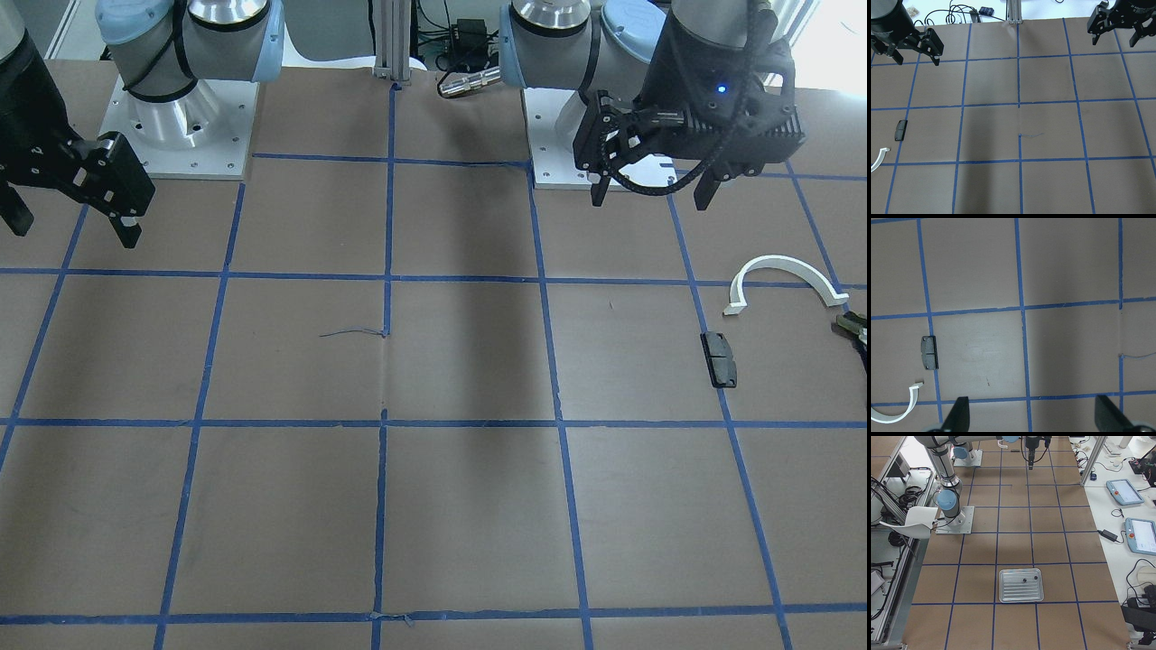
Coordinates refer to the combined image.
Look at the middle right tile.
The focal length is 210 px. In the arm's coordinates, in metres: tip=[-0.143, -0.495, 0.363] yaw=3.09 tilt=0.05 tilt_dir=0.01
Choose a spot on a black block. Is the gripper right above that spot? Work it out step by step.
Black block: at (930, 352)
Spot straight below the gripper: (1026, 332)
Offset right in the picture ≈ -0.250 m
Offset up in the picture ≈ -0.050 m
Picture right, in the arm's axes = (cos(yaw), sin(yaw)) = (cos(3.09), sin(3.09)) = (-0.999, 0.052)
Picture up, in the arm's axes = (-sin(yaw), cos(yaw)) = (-0.052, -0.999)
Move = offset right * picture right + offset up * picture up = -0.250 * (-0.999, 0.052) + (-0.050) * (-0.052, -0.999) = (0.252, 0.037) m
Goal = tip + move = (-0.143, -0.495) + (0.252, 0.037) = (0.109, -0.458) m
Distance to move = sqrt(0.252^2 + 0.037^2) = 0.255 m
Lined up (within 0.02 m)? 0.255 >= 0.02, so no
